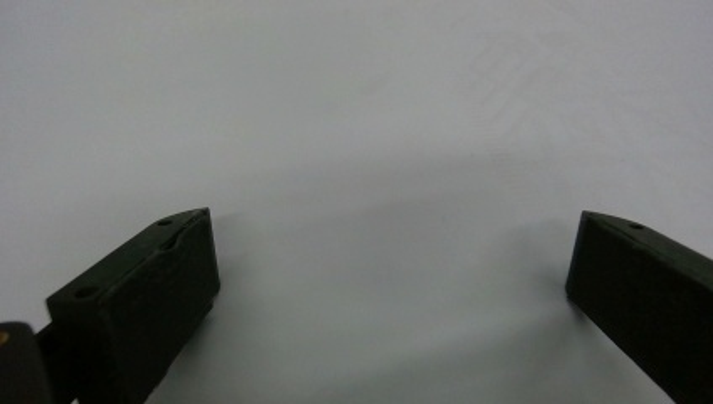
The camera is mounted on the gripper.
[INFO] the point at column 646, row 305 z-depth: 2.8 in
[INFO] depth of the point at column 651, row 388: 3.4 in
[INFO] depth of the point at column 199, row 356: 4.0 in
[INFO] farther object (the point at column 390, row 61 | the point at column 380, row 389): the point at column 390, row 61
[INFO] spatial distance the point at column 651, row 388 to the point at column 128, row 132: 6.8 in
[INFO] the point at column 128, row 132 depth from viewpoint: 5.2 in
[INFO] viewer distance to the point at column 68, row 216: 4.6 in
